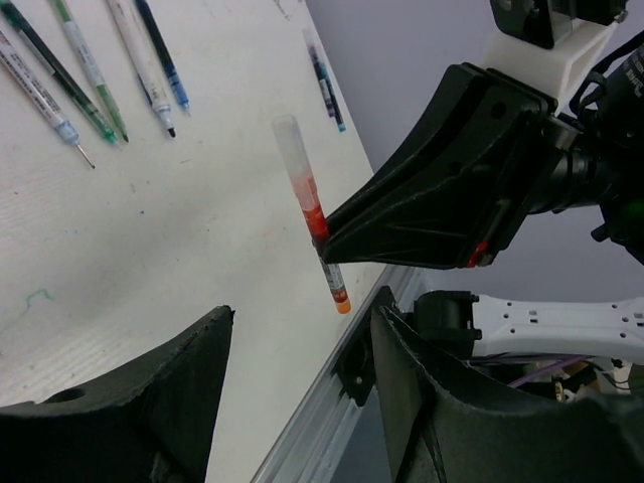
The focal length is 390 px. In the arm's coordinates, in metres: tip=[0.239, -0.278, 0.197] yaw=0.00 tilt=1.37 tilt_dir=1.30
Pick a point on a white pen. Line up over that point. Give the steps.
White pen: at (131, 29)
Going straight down, the gripper lands at: (77, 349)
Error right in the picture ≈ -0.022 m, ignoring height (the point only appears right of the landing spot because of the viewpoint)
Error up in the picture ≈ 0.260 m
Picture right, in the arm's axes = (cos(yaw), sin(yaw)) = (cos(0.00), sin(0.00)) = (1.000, 0.000)
Picture up, in the arm's axes = (-sin(yaw), cos(yaw)) = (0.000, 1.000)
Move = error right × picture right + error up × picture up = -0.022 × (1.000, 0.000) + 0.260 × (0.000, 1.000) = (-0.022, 0.260) m
Target = tip + move = (0.239, -0.278) + (-0.022, 0.260) = (0.217, -0.018) m
Length of the move = √((-0.022)² + 0.260²) = 0.261 m
Lined up to begin with (within 0.02 m)? 0.261 ≥ 0.02, so no
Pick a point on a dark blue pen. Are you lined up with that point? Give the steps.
Dark blue pen: at (164, 59)
Going straight down, the gripper lands at: (77, 349)
Error right in the picture ≈ 0.013 m
Error up in the picture ≈ 0.260 m
Picture right, in the arm's axes = (cos(yaw), sin(yaw)) = (cos(0.00), sin(0.00)) = (1.000, 0.000)
Picture up, in the arm's axes = (-sin(yaw), cos(yaw)) = (0.000, 1.000)
Move = error right × picture right + error up × picture up = 0.013 × (1.000, 0.000) + 0.260 × (0.000, 1.000) = (0.013, 0.260) m
Target = tip + move = (0.239, -0.278) + (0.013, 0.260) = (0.252, -0.018) m
Length of the move = √(0.013² + 0.260²) = 0.260 m
Lined up (within 0.02 m)? 0.260 ≥ 0.02, so no
